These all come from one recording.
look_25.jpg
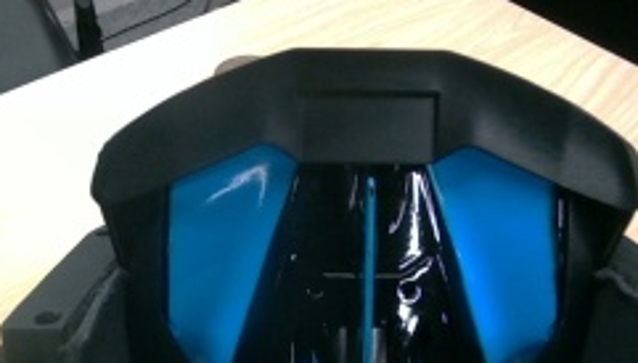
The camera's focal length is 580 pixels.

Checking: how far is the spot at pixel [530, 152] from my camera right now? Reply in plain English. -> Looking through the camera, the spot at pixel [530, 152] is about 0.075 m away.
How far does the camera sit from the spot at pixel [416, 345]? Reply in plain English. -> From the viewpoint of this photo, the spot at pixel [416, 345] is 0.073 m away.
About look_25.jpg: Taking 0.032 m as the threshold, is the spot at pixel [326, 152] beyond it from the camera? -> Yes.
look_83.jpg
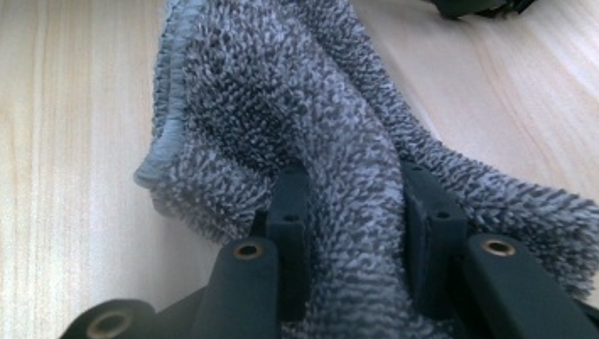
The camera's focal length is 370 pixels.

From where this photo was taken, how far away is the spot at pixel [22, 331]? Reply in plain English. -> The camera depth at the spot at pixel [22, 331] is 0.112 m.
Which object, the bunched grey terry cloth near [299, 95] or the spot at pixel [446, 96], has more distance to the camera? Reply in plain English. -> Of the two, the bunched grey terry cloth near [299, 95] and the spot at pixel [446, 96], the farther is the spot at pixel [446, 96].
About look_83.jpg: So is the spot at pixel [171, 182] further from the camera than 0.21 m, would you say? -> No.
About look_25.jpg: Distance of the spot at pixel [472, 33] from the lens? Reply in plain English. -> The range from the camera to the spot at pixel [472, 33] is 0.483 m.
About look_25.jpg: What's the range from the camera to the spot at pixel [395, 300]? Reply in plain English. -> The spot at pixel [395, 300] has a depth from the camera of 0.074 m.
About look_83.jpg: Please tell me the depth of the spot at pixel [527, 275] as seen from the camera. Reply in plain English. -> From the lens, the spot at pixel [527, 275] is about 0.058 m away.
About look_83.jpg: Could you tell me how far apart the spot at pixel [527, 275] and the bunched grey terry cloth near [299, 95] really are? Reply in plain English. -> The vector from the spot at pixel [527, 275] to the bunched grey terry cloth near [299, 95] has a length of 0.064 m.
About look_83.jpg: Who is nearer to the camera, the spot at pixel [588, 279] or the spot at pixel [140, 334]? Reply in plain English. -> In the depth comparison of the spot at pixel [588, 279] and the spot at pixel [140, 334], the closer one is the spot at pixel [140, 334].
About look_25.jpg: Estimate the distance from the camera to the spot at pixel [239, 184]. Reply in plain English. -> The spot at pixel [239, 184] appears at a camera distance of 0.076 m.
